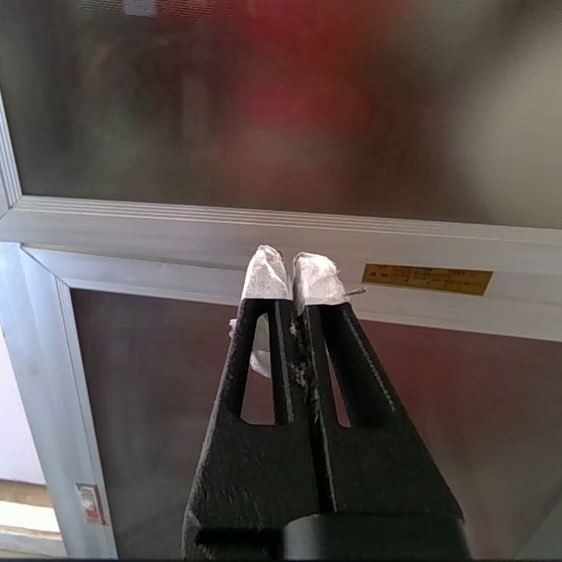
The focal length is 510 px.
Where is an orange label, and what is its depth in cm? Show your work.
Location: (425, 278)
Edges: (362, 275), (488, 283)
Apparent size = √((488 − 362)² + (283 − 275)²) = 126 px
True size ≈ 8.9 cm
Depth = focal length × true size / apparent size = 510 × 8.9 / 126 = 36.0 cm
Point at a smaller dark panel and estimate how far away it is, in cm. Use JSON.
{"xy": [491, 413], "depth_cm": 44.6}
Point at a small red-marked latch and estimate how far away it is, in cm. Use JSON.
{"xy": [88, 502], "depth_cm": 60.4}
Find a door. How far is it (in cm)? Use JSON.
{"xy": [253, 103], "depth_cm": 32.4}
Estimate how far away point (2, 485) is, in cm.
101.3
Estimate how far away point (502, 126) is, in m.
0.32
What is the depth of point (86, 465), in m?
0.56
